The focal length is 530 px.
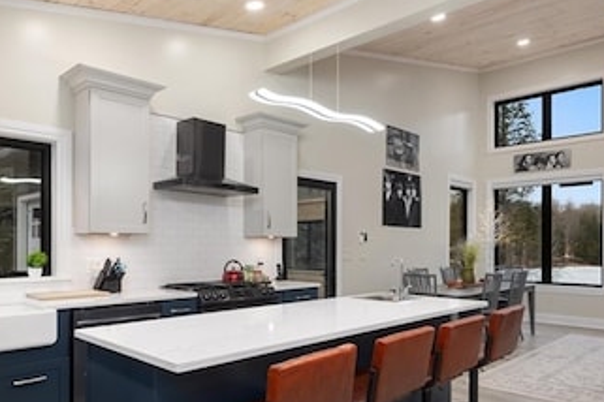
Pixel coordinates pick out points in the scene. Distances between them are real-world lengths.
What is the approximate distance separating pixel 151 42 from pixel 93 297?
2.41 metres

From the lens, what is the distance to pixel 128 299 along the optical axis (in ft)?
12.8

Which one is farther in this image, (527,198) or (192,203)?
(527,198)

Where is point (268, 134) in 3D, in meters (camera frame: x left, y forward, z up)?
(0.33, 5.50, 0.65)

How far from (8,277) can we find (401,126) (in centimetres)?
534

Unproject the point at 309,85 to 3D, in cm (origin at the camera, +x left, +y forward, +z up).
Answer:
(-11, 639, 132)

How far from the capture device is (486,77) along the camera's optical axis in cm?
927

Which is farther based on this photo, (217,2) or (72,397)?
(217,2)

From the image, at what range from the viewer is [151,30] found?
5.07 m

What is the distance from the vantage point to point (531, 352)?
6.09m

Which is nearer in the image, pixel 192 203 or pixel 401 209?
pixel 192 203

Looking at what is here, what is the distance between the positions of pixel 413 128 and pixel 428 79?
37.0 inches

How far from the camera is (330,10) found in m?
5.08

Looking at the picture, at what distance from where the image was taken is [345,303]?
3328 mm

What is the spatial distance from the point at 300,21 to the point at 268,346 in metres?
4.06

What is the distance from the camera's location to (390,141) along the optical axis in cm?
743

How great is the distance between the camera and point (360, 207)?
6929 millimetres

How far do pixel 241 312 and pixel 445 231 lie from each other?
5960 mm

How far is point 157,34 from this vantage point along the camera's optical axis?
5.10 meters

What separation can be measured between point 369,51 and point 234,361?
19.2 feet

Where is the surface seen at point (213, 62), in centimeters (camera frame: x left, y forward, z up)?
(85, 547, 134)

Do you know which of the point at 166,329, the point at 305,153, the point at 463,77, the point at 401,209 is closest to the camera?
the point at 166,329

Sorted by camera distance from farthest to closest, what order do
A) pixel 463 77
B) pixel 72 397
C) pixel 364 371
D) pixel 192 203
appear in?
1. pixel 463 77
2. pixel 192 203
3. pixel 72 397
4. pixel 364 371
